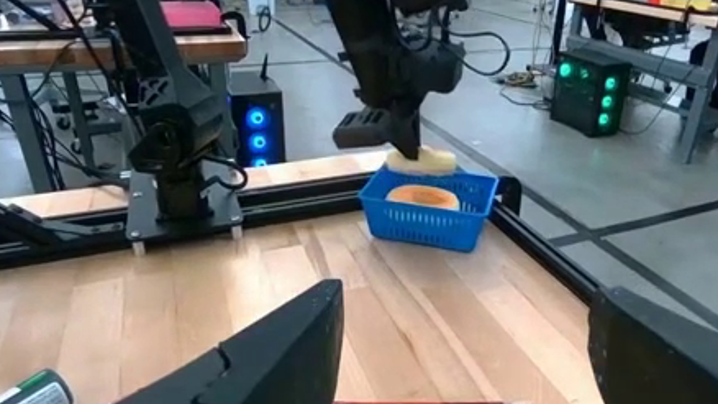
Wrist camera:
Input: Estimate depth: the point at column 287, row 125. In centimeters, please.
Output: Its depth is about 343.0 cm.
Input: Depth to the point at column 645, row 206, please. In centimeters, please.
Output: Roughly 251.7 cm from the viewpoint.
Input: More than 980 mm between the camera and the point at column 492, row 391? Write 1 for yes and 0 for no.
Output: 0
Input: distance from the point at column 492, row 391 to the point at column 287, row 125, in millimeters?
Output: 3118 mm or so.
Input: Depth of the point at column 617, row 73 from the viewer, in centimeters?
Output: The point at column 617, row 73 sits about 322.3 cm away.
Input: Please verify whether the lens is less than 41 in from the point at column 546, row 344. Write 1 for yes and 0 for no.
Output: 1
